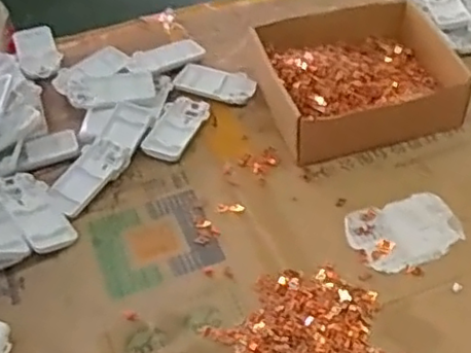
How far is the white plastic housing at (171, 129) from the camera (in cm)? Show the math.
Edges: (195, 99), (155, 159)
Real size ≈ 8.2 cm
Size in pixels = √((195 − 155)² + (159 − 99)²) = 72 px
Focal length ≈ 670 px
Distance = focal length × real size ÷ size in pixels = 670 × 8.2 ÷ 72 = 76.3 cm
